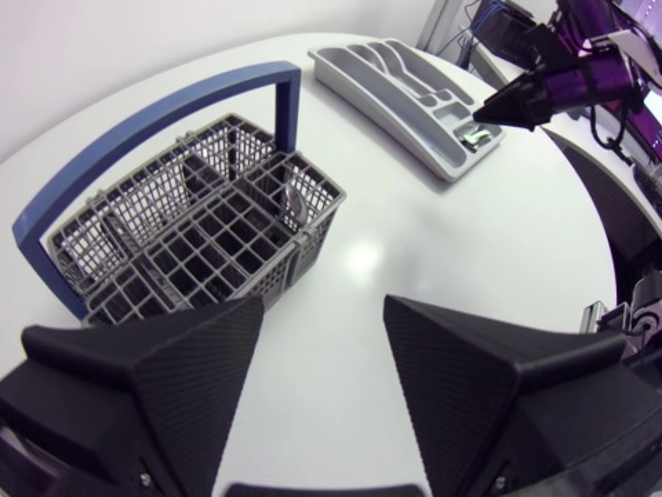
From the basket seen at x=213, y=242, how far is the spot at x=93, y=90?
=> Estimated: 0.491 meters.
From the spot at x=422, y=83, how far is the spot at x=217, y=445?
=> Estimated: 0.712 meters.
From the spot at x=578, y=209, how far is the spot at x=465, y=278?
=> Estimated: 0.458 meters.
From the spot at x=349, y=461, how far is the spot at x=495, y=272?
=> Estimated: 0.317 meters.
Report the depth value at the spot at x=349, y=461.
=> 0.255 meters, roughly.
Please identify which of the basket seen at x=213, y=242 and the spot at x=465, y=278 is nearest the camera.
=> The nearer one is the basket seen at x=213, y=242.
